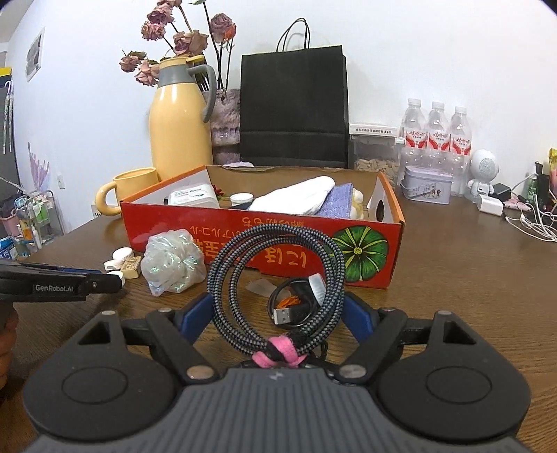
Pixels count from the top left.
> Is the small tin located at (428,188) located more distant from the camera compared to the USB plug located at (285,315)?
Yes
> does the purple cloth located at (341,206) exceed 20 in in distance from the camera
No
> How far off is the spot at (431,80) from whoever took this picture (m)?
0.476 m.
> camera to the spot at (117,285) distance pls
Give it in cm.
Depth: 21.1 cm.
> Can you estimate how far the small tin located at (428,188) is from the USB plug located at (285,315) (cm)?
Best guess: 45.0 cm.
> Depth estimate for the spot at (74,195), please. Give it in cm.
115.0 cm.
